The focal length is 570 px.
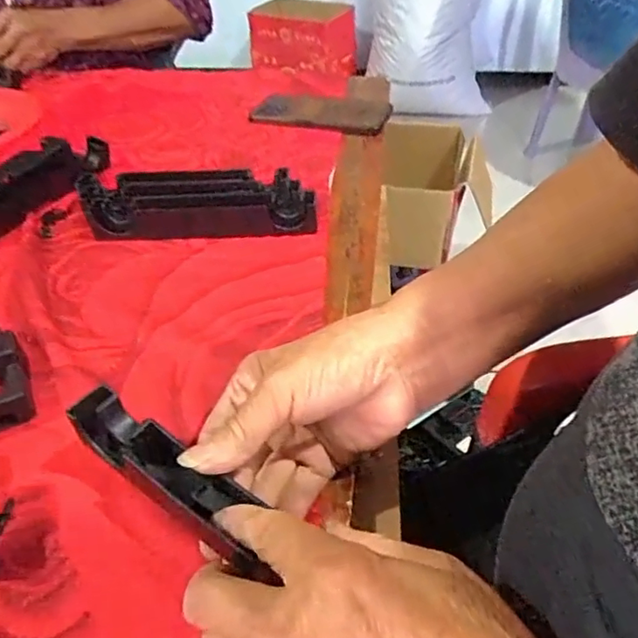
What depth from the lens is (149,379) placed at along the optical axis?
374mm

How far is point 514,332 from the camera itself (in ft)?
1.00

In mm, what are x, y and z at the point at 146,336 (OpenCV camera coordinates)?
(-124, 12, 406)

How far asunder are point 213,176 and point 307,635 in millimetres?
412

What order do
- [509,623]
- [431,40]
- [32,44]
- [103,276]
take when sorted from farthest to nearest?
1. [431,40]
2. [32,44]
3. [103,276]
4. [509,623]

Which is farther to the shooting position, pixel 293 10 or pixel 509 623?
pixel 293 10

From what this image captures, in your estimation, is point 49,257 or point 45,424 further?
point 49,257

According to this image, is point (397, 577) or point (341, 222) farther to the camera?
point (341, 222)

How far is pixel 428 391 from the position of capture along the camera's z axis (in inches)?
11.37

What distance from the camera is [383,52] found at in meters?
1.63

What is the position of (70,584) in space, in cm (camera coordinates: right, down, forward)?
(-12.1, 13.0, 27.6)

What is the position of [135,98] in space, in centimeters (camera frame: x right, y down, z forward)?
(-23.2, -27.8, 71.4)

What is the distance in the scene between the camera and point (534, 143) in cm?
158.0

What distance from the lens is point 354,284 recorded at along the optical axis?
441mm

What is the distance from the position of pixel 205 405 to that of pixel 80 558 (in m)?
0.11

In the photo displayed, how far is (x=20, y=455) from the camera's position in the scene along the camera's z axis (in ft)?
1.09

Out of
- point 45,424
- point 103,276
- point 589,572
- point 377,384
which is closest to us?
point 589,572

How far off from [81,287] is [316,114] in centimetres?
35.1

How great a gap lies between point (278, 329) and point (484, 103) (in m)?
1.66

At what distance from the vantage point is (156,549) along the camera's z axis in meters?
0.29

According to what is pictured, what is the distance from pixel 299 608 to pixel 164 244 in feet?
1.19

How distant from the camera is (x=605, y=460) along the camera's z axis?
207 mm

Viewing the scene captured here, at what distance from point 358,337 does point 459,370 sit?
59mm
